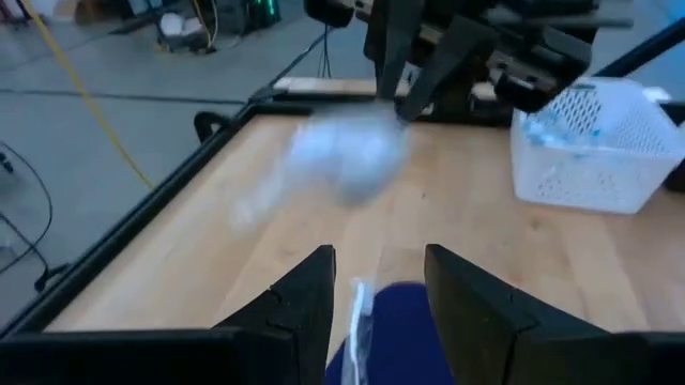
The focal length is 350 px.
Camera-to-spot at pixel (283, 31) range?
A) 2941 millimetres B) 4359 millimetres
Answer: B
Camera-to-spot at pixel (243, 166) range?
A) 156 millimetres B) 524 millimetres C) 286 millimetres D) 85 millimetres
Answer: B
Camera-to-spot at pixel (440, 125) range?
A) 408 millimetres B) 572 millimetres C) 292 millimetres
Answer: B
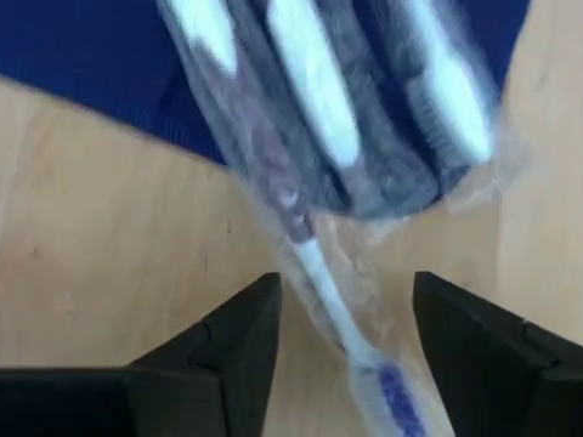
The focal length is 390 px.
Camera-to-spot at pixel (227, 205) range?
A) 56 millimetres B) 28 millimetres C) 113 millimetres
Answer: C
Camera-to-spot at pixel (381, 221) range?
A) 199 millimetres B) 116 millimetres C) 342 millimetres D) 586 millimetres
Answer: B
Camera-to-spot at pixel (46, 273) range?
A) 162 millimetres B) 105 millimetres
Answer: B
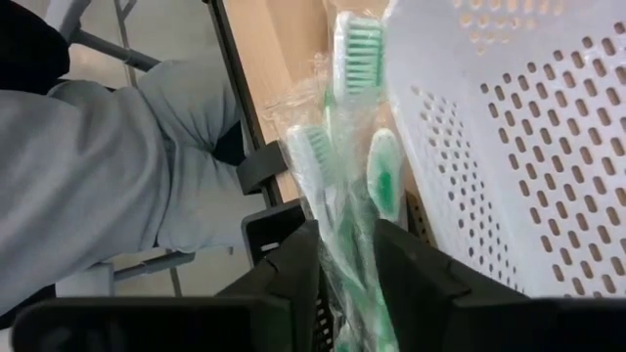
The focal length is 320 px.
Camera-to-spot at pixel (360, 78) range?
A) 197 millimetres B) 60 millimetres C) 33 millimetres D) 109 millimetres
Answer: D
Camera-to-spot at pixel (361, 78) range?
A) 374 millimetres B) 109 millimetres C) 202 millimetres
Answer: B
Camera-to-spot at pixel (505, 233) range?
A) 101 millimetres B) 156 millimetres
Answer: B
